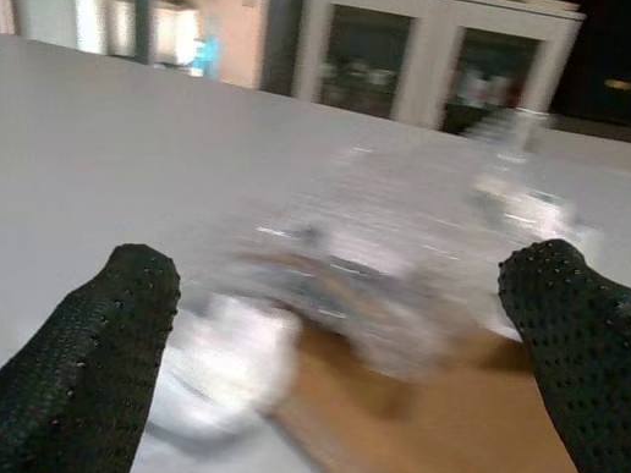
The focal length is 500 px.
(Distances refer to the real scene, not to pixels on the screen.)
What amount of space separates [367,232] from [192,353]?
0.344ft

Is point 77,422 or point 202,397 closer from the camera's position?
point 77,422

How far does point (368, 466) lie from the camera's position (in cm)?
19.0

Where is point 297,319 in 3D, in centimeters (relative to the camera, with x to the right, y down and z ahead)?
(-0.9, 4.0, 24.0)

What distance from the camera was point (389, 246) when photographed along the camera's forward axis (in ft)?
0.798

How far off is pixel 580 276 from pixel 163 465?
154 mm

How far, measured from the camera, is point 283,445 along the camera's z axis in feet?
0.614

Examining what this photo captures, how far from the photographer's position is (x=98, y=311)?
7.1 centimetres

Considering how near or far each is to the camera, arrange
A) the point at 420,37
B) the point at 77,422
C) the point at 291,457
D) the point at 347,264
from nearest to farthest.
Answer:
1. the point at 77,422
2. the point at 291,457
3. the point at 347,264
4. the point at 420,37

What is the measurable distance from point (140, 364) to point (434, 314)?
0.544 feet

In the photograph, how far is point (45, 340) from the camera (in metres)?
0.065

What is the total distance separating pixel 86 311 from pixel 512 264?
78 mm

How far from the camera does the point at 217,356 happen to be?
193 mm

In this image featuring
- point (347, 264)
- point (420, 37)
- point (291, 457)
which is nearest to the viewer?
point (291, 457)

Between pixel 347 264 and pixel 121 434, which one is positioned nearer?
pixel 121 434

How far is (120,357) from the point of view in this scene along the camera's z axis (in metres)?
0.073

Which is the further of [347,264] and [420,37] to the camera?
[420,37]

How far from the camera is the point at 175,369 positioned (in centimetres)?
18.8

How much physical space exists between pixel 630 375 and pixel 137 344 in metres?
0.073

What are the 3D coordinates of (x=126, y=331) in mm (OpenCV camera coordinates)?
(-29, 14, 75)

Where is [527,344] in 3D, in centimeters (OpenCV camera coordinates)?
(4.0, 2.1, 9.6)

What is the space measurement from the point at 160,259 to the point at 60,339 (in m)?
0.027

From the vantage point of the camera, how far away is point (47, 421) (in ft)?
0.186
